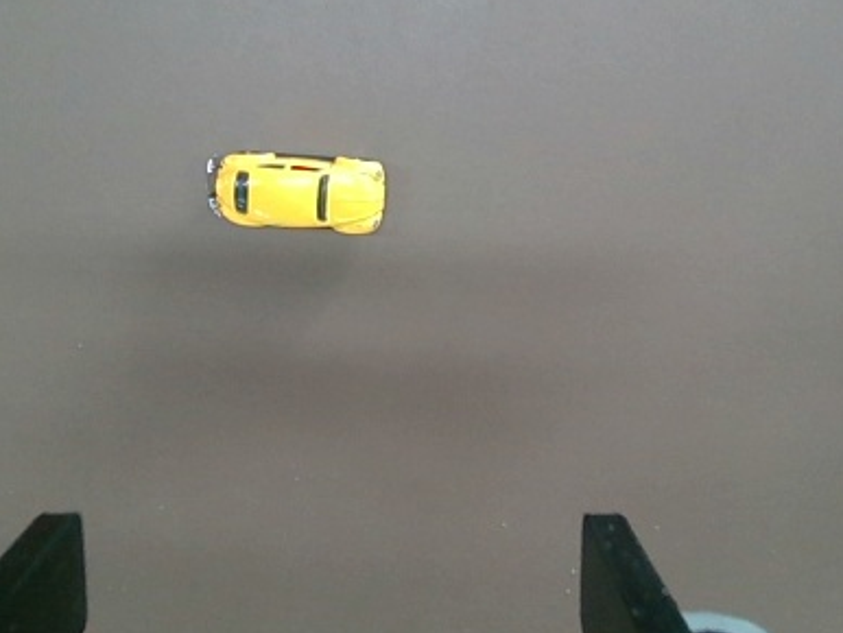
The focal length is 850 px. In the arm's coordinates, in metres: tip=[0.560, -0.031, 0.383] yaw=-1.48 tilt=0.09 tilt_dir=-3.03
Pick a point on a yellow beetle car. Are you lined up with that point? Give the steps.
Yellow beetle car: pixel (298, 190)
Going straight down, the gripper lands at: (371, 203)
Gap right in the picture ≈ -0.044 m
Gap up in the picture ≈ 0.010 m
Picture right, in the arm's axes = (cos(yaw), sin(yaw)) = (cos(-1.48), sin(-1.48)) = (0.091, -0.996)
Picture up, in the arm's axes = (-sin(yaw), cos(yaw)) = (0.996, 0.091)
Move = gap right × picture right + gap up × picture up = -0.044 × (0.091, -0.996) + 0.010 × (0.996, 0.091) = (0.006, 0.045) m
Target = tip + move = (0.560, -0.031) + (0.006, 0.045) = (0.566, 0.014) m
Length of the move = √(0.006² + 0.045²) = 0.045 m
Lined up (within 0.02 m)? 0.045 ≥ 0.02, so no
